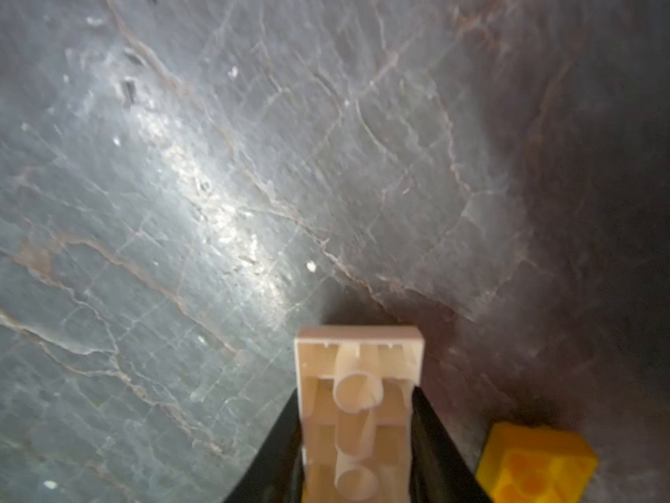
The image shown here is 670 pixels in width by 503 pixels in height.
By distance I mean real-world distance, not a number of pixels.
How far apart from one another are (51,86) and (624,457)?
22.3cm

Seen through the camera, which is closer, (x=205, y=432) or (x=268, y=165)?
(x=268, y=165)

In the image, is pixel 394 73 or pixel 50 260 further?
pixel 50 260

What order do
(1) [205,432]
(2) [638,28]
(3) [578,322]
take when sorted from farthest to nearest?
1. (1) [205,432]
2. (3) [578,322]
3. (2) [638,28]

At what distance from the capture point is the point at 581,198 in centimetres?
7.7

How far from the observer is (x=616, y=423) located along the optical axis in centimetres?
10.1

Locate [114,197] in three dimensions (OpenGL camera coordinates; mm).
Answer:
(-65, 15, -87)

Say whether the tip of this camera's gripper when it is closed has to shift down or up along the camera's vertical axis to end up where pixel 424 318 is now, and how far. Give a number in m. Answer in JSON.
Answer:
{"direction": "up", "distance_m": 0.027}

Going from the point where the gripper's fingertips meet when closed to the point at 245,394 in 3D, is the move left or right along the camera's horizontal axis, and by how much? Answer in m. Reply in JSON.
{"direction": "left", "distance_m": 0.037}

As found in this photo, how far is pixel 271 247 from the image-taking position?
88mm

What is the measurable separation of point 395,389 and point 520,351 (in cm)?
4.9

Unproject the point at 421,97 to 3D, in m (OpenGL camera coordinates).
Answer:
(0.023, 0.038, -0.072)

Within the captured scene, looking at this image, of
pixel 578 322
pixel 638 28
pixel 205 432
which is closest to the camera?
pixel 638 28

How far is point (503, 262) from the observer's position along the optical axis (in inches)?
3.31

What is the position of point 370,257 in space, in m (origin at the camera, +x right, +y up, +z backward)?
(0.011, -0.002, -0.087)

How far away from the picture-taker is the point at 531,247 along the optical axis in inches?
3.23

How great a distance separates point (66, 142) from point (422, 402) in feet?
0.397

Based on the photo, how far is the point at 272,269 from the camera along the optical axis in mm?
90

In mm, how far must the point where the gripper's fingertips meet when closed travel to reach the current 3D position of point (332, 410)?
18

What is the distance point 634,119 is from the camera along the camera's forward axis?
69 millimetres

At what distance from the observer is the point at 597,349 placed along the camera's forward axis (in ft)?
0.300

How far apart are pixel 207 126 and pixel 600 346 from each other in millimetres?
140

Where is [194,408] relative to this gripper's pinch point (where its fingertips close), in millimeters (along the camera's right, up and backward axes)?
(-57, -7, -15)

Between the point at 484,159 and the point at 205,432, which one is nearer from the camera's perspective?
the point at 484,159

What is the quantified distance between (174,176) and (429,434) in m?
0.095

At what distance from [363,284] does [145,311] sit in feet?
0.239

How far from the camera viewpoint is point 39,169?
0.085 m
